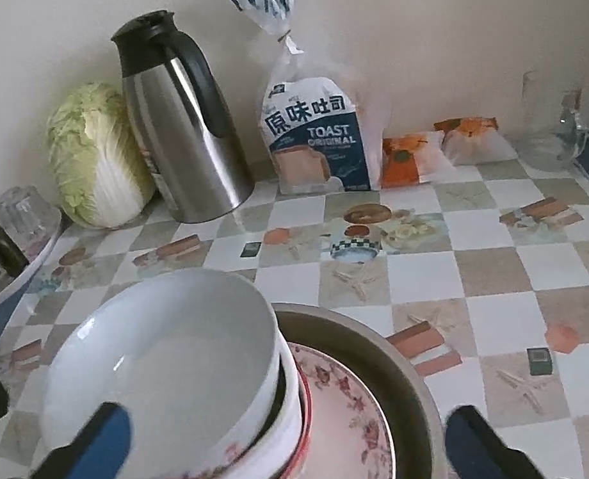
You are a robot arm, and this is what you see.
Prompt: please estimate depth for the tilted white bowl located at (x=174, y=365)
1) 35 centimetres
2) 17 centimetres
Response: 2

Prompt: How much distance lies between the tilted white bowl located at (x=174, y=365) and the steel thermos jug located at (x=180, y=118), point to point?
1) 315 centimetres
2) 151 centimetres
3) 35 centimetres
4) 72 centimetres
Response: 3

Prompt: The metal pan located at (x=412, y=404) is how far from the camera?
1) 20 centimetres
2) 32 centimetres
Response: 1

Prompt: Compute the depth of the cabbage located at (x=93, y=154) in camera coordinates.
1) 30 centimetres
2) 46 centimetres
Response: 2

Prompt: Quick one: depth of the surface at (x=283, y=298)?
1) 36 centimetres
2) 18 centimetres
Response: 1

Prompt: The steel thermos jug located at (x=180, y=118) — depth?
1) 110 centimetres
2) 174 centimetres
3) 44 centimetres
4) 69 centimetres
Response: 3

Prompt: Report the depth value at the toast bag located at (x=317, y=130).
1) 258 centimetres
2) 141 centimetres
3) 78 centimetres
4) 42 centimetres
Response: 4

